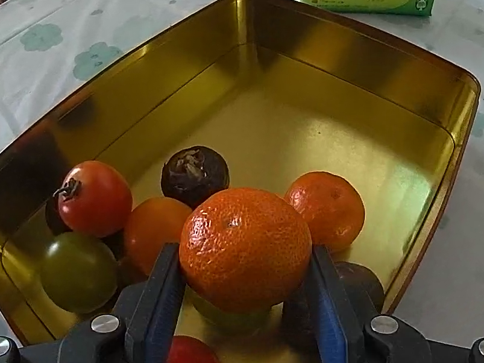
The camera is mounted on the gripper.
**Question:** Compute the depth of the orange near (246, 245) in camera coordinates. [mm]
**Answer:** about 99 millimeters

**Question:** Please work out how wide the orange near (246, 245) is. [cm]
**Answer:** about 3.8 centimeters

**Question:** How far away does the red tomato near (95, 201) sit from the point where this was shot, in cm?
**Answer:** about 14.1 centimeters

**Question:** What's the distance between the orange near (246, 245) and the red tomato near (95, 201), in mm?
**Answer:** about 74 millimeters

